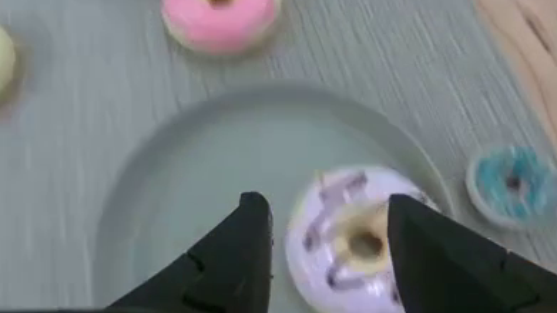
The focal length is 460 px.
Q1. Quick one: down or up in the image to get the gripper clear of the lilac donut near 336,248?
A1. up

Q2. In this wrist-camera shot, is the blue donut near 510,178 to the right or the left of the lilac donut near 336,248?
A2. right

Q3. To be placed on the blue donut near 510,178, does the lilac donut near 336,248 have to go down or up in the frame?
A3. up

